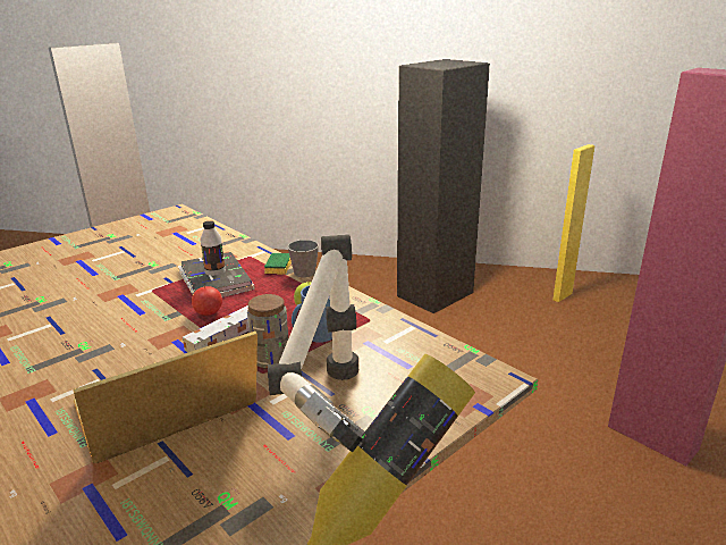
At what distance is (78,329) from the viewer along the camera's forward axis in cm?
142.7

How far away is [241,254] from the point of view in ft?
5.934

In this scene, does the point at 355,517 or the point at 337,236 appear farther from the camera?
the point at 337,236

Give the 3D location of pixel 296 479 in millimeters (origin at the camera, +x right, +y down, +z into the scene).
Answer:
(-110, 343, 982)

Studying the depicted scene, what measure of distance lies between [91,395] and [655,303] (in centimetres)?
187.2

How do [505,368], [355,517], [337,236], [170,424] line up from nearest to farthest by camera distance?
1. [355,517]
2. [170,424]
3. [337,236]
4. [505,368]

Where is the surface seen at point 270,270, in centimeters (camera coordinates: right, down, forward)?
(-26.1, -0.5, 167.6)

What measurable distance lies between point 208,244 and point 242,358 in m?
0.598

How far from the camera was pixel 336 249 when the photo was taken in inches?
45.39

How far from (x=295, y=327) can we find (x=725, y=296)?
1547 mm

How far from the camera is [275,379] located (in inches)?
39.16

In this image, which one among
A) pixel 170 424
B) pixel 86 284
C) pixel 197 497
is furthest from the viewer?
pixel 86 284

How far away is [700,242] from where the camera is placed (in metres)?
1.919

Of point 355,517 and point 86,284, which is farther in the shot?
point 86,284

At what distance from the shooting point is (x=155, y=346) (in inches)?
53.28

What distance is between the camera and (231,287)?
1.571 metres

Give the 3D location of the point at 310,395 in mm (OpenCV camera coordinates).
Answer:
(-83, 194, 932)

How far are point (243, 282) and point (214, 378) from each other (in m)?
0.553

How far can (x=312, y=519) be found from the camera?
2.980ft

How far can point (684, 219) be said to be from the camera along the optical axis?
76.12 inches

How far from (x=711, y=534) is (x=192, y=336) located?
178.8 centimetres

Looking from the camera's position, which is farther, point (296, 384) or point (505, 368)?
point (505, 368)

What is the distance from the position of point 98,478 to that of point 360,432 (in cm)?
46.2
